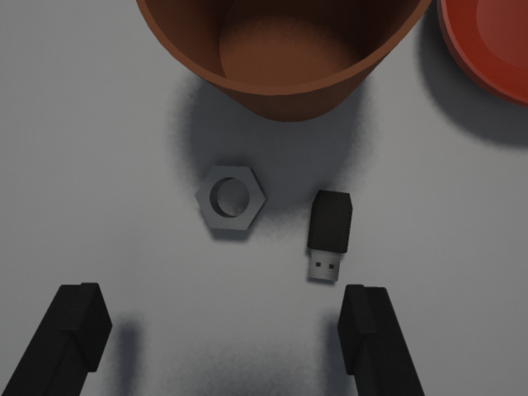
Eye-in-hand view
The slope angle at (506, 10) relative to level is 0°.
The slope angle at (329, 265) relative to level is 0°.
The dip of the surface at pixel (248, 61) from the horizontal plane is 0°.
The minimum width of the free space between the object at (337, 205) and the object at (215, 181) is 0.02 meters.
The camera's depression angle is 84°.
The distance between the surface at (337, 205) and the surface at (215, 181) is 0.05 meters.
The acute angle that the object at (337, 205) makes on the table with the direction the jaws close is 83°.
